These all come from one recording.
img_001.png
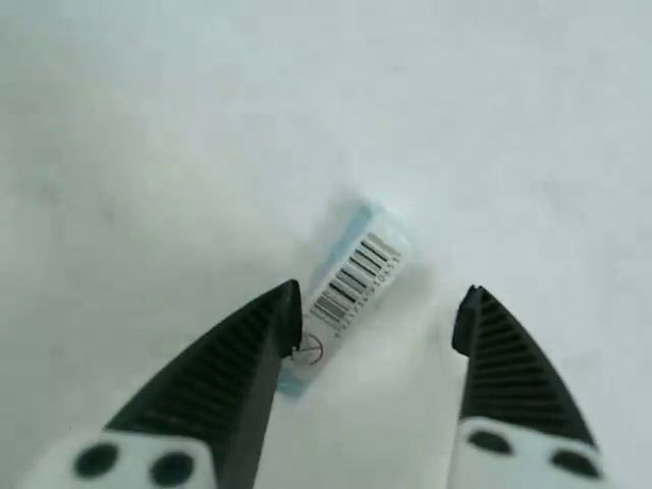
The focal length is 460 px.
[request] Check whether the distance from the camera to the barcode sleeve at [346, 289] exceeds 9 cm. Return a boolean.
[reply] True
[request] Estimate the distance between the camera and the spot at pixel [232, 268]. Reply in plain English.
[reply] Along the camera's viewing axis, the spot at pixel [232, 268] is 15.3 cm out.
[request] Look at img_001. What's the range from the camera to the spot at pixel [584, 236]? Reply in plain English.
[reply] Judging by eye, the spot at pixel [584, 236] is 14.6 cm from the camera.
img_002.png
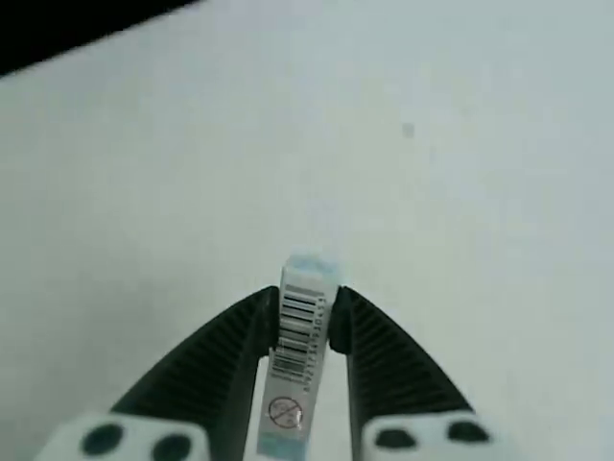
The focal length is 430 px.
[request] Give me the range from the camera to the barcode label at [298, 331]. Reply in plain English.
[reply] The range from the camera to the barcode label at [298, 331] is 13.7 cm.
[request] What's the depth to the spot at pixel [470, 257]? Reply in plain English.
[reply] The photo places the spot at pixel [470, 257] at a depth of 28.8 cm.
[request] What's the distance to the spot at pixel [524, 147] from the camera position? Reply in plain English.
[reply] The depth of the spot at pixel [524, 147] is 29.3 cm.
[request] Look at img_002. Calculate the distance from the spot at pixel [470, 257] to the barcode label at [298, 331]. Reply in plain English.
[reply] The direct distance between the spot at pixel [470, 257] and the barcode label at [298, 331] works out to 18.7 cm.
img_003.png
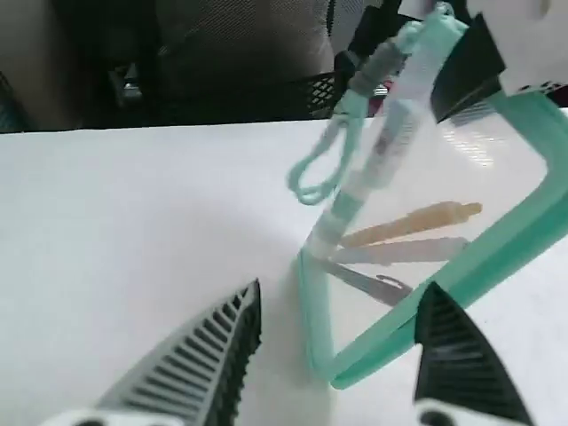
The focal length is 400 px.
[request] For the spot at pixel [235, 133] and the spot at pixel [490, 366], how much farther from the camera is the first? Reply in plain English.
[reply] Relative to the camera, the spot at pixel [235, 133] is deeper than the spot at pixel [490, 366] by 38.5 cm.
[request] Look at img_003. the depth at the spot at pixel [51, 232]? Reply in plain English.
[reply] The depth of the spot at pixel [51, 232] is 36.3 cm.
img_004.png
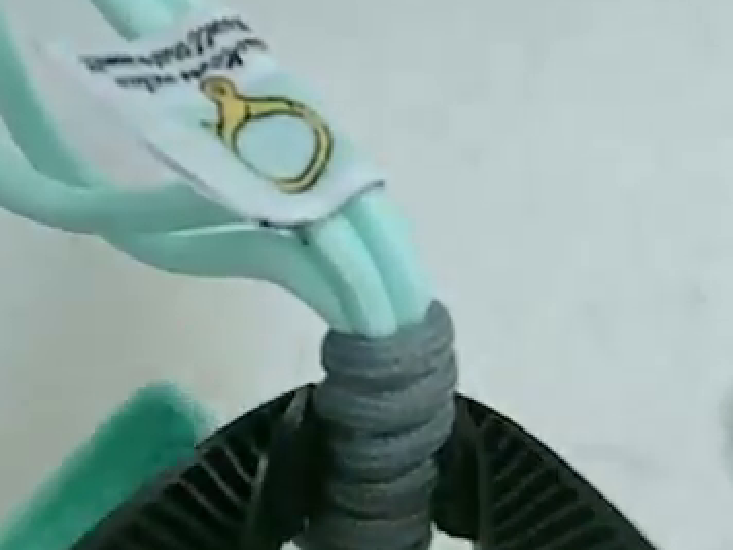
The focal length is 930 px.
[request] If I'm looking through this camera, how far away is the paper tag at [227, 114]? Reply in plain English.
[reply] The depth of the paper tag at [227, 114] is 11.4 cm.
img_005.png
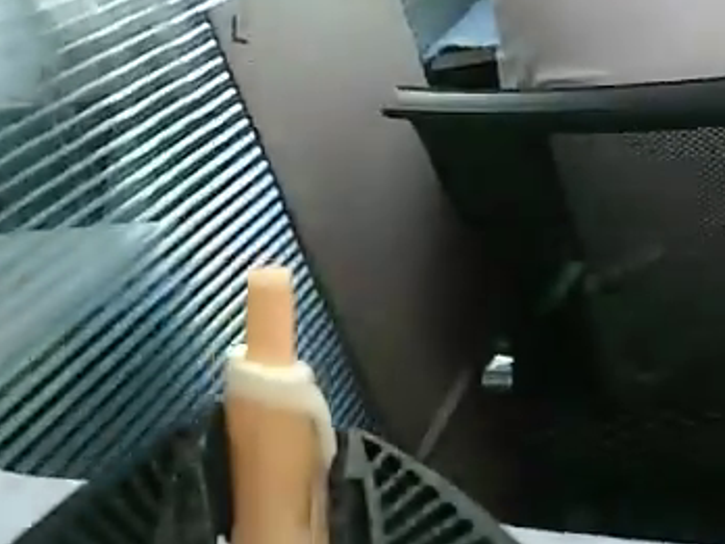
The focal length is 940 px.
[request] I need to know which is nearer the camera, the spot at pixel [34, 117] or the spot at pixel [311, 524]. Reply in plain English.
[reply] For the spot at pixel [34, 117] versus the spot at pixel [311, 524], closer to the camera is the spot at pixel [311, 524].
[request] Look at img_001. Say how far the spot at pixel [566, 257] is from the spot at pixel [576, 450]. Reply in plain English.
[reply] The spot at pixel [566, 257] and the spot at pixel [576, 450] sit about 8.4 cm from each other.
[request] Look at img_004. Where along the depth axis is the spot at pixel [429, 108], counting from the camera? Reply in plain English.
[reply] The spot at pixel [429, 108] has a depth from the camera of 36.6 cm.
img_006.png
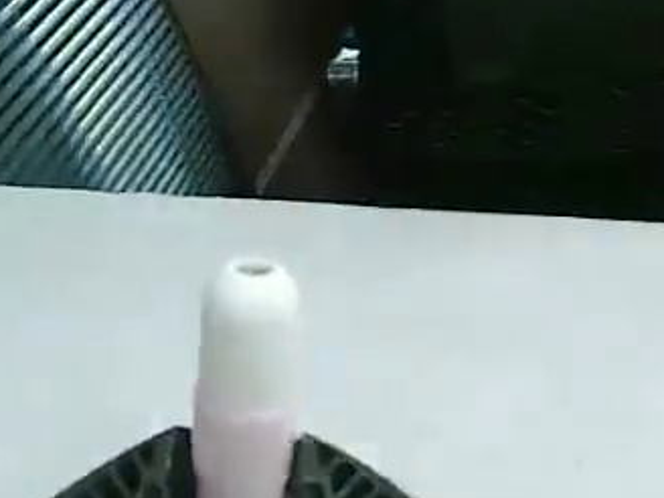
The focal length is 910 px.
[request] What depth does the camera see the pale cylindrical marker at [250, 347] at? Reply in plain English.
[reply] The pale cylindrical marker at [250, 347] has a depth from the camera of 12.6 cm.
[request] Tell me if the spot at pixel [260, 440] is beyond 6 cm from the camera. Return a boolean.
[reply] True
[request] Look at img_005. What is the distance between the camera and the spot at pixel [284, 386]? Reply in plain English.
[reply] Relative to the camera, the spot at pixel [284, 386] sits at a depth of 12.9 cm.
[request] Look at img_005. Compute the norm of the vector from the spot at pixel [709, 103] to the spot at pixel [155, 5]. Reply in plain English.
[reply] A straight line from the spot at pixel [709, 103] to the spot at pixel [155, 5] would be 66.2 cm long.
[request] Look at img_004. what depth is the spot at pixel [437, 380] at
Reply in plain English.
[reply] Seen from the camera, the spot at pixel [437, 380] lies at a depth of 12.5 cm.
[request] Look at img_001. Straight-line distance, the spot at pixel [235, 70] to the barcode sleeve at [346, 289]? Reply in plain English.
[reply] The estimated distance from the barcode sleeve at [346, 289] to the spot at pixel [235, 70] is 7.6 cm.
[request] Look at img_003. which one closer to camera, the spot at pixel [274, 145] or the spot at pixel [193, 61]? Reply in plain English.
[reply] Between the spot at pixel [274, 145] and the spot at pixel [193, 61], the one that comes first in depth is the spot at pixel [274, 145].
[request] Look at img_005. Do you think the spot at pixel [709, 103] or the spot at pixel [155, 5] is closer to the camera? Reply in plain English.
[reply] Of the spot at pixel [709, 103] and the spot at pixel [155, 5], the one in front from the camera's view is the spot at pixel [709, 103].
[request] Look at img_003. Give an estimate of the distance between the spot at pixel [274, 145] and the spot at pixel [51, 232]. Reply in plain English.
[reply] The direct distance between the spot at pixel [274, 145] and the spot at pixel [51, 232] works out to 24.2 cm.
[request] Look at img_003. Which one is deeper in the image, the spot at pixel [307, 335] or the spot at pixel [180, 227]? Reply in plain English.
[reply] Comparing how far the spot at pixel [180, 227] and the spot at pixel [307, 335] are from the camera, the farther is the spot at pixel [180, 227].
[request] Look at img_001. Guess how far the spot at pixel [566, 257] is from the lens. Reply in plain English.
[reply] The depth at the spot at pixel [566, 257] is 14.8 cm.
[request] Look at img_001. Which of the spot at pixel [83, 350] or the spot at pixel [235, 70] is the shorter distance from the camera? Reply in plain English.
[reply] Of the spot at pixel [83, 350] and the spot at pixel [235, 70], the one in front from the camera's view is the spot at pixel [235, 70].
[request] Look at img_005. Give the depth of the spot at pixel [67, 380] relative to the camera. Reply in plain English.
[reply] The spot at pixel [67, 380] lies at roughly 91.1 cm from the camera.
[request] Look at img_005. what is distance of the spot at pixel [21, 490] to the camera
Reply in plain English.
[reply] Along the camera's viewing axis, the spot at pixel [21, 490] is 67.4 cm out.
